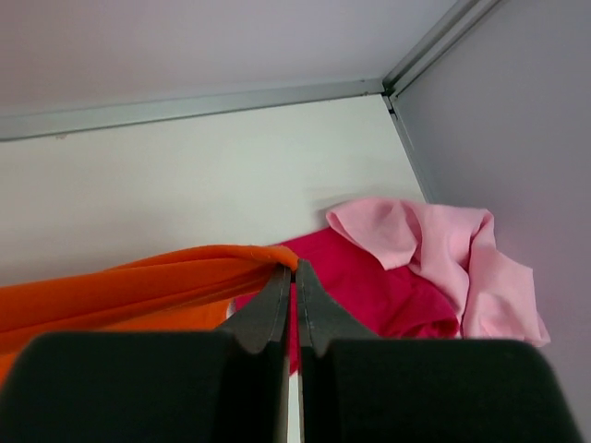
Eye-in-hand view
point (243, 16) or point (344, 161) farther away - Point (344, 161).
distance camera to point (536, 317) - 0.369 m.
depth of point (386, 152) - 0.491 m.
Euclidean point (536, 317)–point (553, 100) - 0.232 m.
point (322, 112)/point (553, 100) closer to camera - Point (553, 100).
range to point (222, 205) - 0.384 m.
